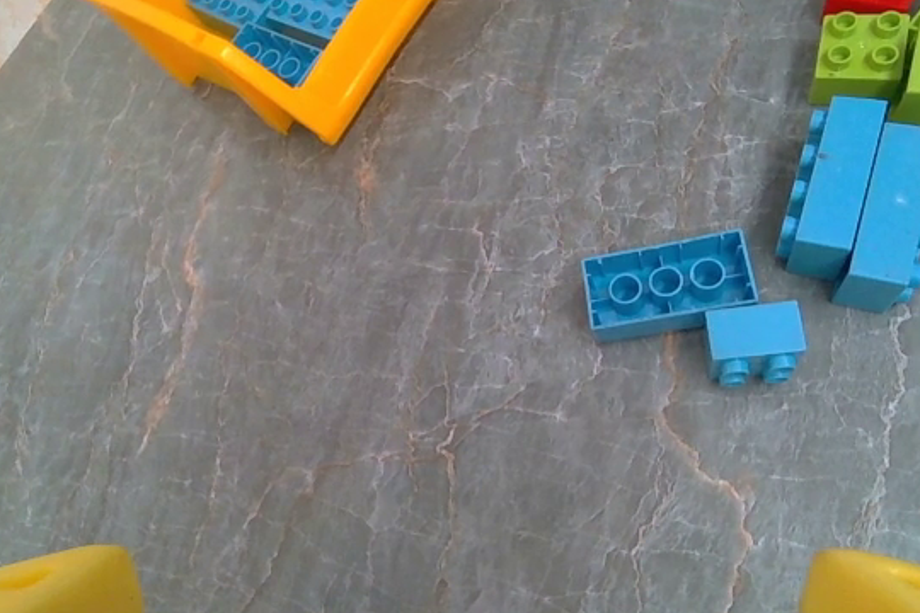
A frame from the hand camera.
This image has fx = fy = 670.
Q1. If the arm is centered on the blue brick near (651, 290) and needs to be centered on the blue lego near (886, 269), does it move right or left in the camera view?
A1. right

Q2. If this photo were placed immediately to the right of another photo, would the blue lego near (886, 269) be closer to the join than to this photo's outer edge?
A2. no

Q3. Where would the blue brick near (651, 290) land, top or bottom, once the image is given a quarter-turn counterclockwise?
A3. top

